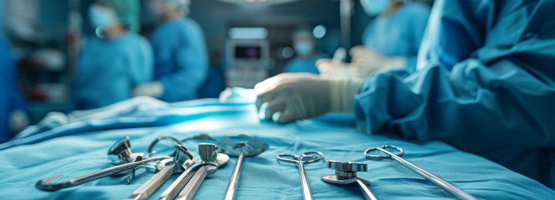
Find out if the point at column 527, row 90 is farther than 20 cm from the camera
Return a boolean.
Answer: True
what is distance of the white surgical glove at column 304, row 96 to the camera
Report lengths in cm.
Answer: 68.5
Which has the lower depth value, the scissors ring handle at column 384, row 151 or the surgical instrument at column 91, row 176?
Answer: surgical instrument
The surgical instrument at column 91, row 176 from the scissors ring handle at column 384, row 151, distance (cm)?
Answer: 33.4
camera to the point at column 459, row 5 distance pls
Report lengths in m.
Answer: 0.608
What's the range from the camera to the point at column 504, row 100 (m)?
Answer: 0.522
